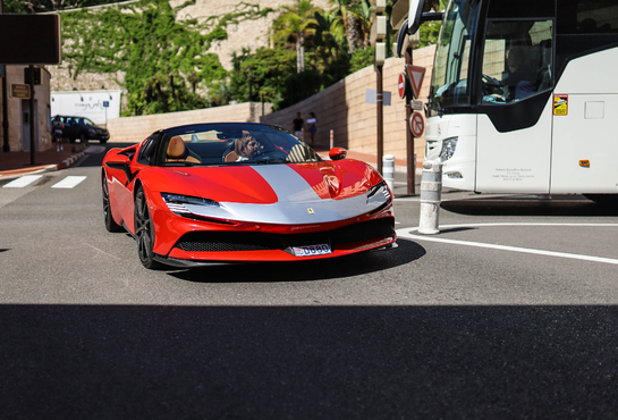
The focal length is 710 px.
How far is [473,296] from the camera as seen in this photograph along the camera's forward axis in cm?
463

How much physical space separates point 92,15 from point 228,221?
61.1 m

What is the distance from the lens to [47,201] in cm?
1212

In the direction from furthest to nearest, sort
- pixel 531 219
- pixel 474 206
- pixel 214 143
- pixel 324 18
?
pixel 324 18, pixel 474 206, pixel 531 219, pixel 214 143

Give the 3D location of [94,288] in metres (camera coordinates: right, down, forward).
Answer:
(-1.52, 0.56, 4.98)

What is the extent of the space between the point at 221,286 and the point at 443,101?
602 centimetres

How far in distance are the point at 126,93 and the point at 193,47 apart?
734cm

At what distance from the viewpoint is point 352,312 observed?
13.8 feet

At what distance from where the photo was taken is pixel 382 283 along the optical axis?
5.06 meters

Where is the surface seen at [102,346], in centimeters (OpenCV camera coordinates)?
(-104, 69, 353)

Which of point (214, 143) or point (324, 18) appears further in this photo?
point (324, 18)

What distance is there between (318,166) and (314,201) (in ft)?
2.83

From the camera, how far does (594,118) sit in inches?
379

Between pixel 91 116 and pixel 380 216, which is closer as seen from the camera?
pixel 380 216

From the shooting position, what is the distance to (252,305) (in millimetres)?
4402

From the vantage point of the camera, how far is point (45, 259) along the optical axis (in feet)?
20.6

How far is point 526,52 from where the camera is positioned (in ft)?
31.5

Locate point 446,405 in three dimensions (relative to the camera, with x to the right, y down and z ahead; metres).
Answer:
(0.53, 0.75, 2.72)

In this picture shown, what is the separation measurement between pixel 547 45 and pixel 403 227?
3441 millimetres

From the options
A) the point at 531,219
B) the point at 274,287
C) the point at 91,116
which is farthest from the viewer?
the point at 91,116

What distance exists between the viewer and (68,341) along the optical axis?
364cm

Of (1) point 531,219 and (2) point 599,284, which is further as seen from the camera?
(1) point 531,219

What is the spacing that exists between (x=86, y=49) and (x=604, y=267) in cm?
6119
